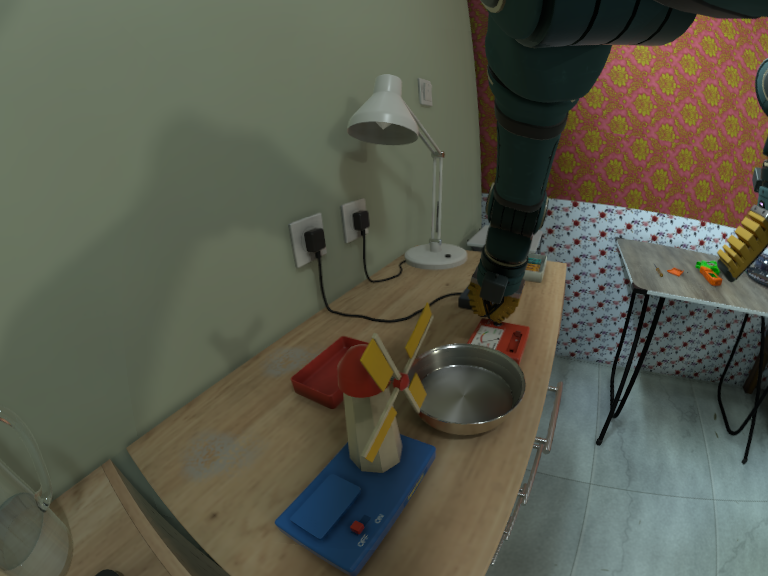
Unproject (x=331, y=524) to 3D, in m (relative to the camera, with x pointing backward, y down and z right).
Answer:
(-0.237, 0.206, -0.046)

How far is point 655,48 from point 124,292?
1897 millimetres

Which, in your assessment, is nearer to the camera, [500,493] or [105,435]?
[500,493]

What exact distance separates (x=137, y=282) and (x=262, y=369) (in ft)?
0.78

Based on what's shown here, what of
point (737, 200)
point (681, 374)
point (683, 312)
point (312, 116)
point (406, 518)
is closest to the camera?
point (406, 518)

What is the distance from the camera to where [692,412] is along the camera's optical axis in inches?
41.92

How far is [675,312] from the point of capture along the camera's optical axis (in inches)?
48.49

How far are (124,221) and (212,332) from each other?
0.21m

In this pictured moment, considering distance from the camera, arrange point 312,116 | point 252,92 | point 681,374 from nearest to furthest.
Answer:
point 252,92 < point 312,116 < point 681,374

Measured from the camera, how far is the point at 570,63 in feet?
0.45

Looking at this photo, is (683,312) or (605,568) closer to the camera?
(605,568)

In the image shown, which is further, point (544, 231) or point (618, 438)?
point (544, 231)

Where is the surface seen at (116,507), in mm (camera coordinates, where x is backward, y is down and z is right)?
(-241, 259, -316)

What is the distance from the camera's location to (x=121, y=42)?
239mm

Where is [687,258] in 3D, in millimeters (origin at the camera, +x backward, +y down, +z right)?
(-1000, -125, 1291)

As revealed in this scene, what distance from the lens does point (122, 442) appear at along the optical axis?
1.076 feet

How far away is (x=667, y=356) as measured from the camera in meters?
1.32

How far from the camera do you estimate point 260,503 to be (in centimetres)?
28.0

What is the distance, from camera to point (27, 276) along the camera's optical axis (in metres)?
0.21

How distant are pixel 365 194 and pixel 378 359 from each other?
0.60 meters

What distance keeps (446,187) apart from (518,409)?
951mm

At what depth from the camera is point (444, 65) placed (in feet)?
3.36

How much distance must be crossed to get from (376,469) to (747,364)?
2.17 metres
